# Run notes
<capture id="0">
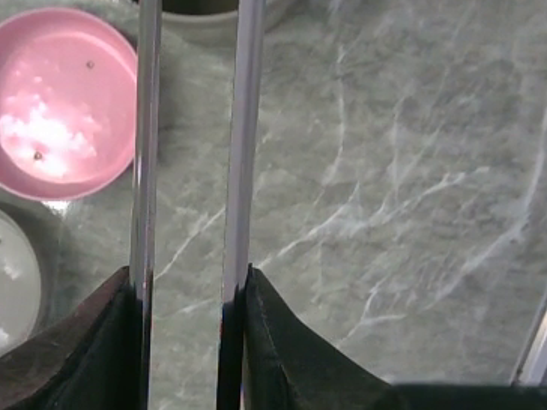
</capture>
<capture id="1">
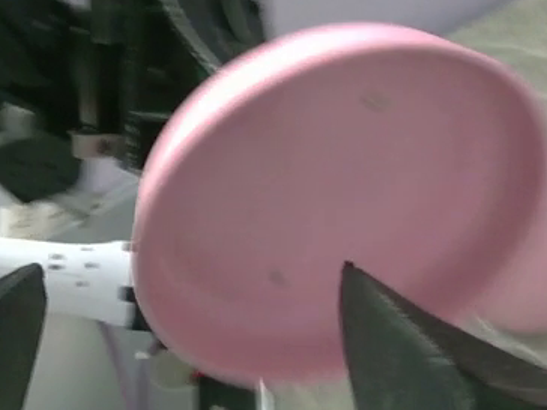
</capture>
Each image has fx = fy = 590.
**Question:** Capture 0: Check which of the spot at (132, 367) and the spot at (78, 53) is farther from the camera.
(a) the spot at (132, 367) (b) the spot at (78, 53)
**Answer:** b

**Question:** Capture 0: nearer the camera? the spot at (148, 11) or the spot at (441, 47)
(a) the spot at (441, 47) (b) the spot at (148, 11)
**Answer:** b

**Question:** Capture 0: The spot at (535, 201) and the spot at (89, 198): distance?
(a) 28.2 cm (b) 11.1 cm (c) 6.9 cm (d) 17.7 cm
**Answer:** a

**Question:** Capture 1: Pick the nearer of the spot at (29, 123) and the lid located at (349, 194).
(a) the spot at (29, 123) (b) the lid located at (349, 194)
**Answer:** b

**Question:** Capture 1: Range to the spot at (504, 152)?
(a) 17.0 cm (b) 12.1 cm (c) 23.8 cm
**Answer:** a

